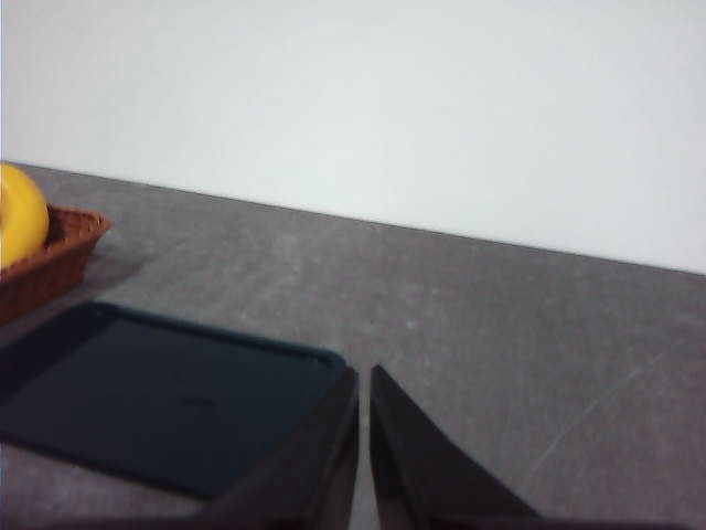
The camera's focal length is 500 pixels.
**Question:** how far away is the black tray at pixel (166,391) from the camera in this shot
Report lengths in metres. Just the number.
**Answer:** 0.380

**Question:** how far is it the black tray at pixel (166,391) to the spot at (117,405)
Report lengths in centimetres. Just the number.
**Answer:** 3.4

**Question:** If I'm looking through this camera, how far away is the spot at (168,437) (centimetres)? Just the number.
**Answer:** 33.9

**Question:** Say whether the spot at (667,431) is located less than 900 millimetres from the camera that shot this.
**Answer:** Yes.

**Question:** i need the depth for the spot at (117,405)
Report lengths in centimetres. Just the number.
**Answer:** 36.2

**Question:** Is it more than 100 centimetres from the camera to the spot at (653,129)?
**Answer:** No.

